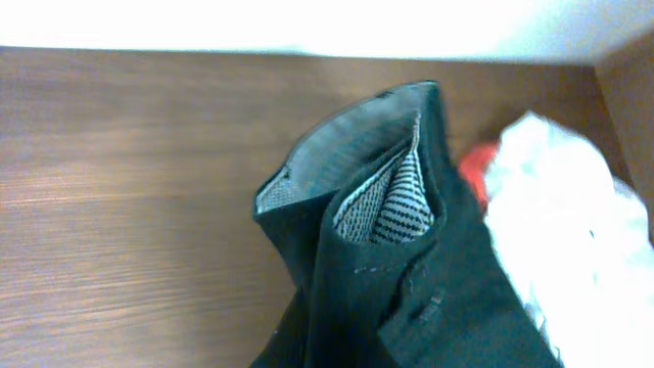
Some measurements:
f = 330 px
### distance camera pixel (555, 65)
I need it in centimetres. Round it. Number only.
45

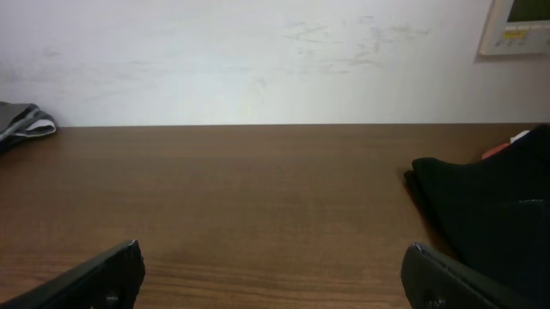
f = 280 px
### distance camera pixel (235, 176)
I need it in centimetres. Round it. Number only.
46

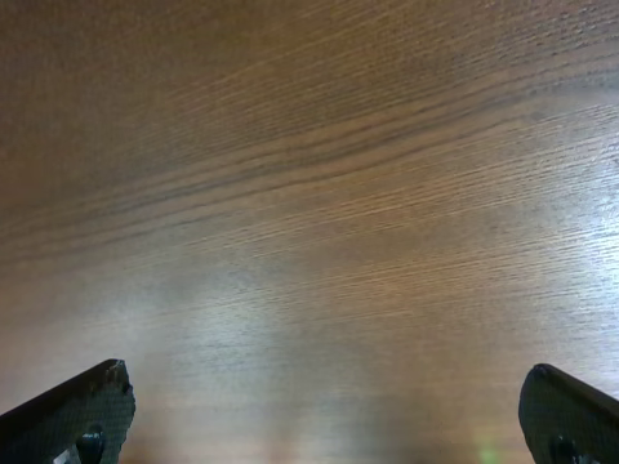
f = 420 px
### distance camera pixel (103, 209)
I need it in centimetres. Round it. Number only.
29

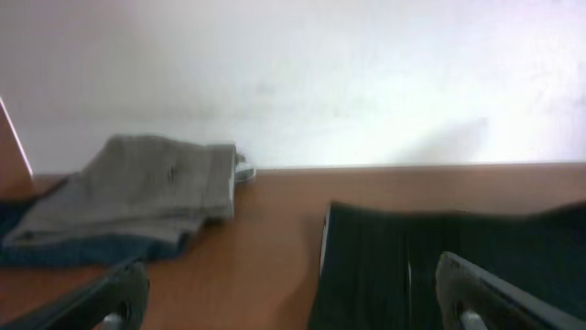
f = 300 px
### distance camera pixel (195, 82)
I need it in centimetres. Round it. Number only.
58

